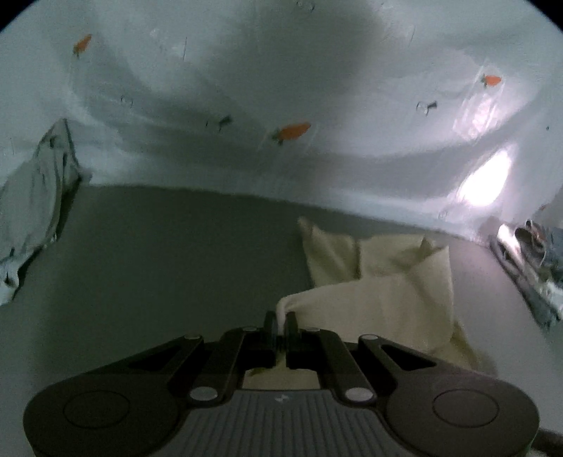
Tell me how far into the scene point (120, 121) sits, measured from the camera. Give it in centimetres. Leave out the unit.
39.1
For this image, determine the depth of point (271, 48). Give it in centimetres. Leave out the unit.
34.2
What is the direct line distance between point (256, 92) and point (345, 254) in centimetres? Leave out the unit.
31.0
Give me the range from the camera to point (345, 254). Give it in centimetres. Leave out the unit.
39.7
